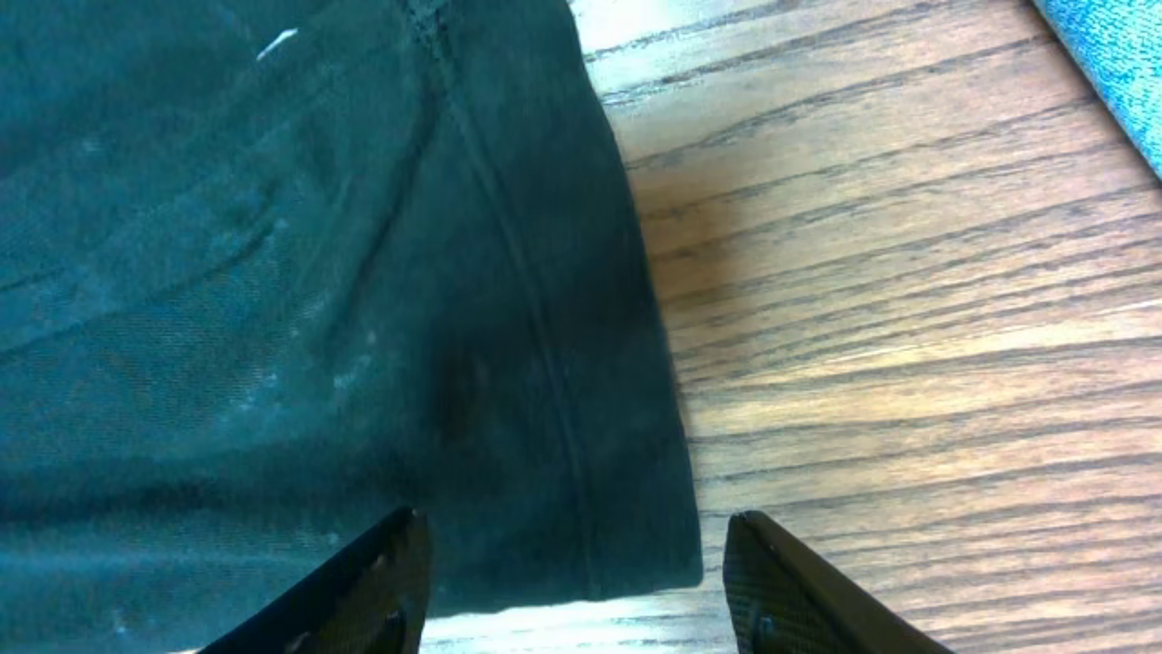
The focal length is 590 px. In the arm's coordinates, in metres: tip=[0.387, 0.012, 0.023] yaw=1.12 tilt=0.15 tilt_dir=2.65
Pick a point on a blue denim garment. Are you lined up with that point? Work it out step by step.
Blue denim garment: at (1108, 29)
Going straight down, the gripper lands at: (574, 456)
Offset right in the picture ≈ 0.084 m
Offset up in the picture ≈ 0.079 m
Picture right, in the arm's axes = (cos(yaw), sin(yaw)) = (cos(1.12), sin(1.12)) = (0.436, 0.900)
Picture up, in the arm's axes = (-sin(yaw), cos(yaw)) = (-0.900, 0.436)
Move = offset right · picture right + offset up · picture up = 0.084 · (0.436, 0.900) + 0.079 · (-0.900, 0.436) = (-0.034, 0.110) m
Target = tip + move = (0.387, 0.012) + (-0.034, 0.110) = (0.353, 0.122) m
Distance to move = √((-0.034)² + 0.110²) = 0.115 m
Lined up (within 0.02 m)? 0.115 ≥ 0.02, so no
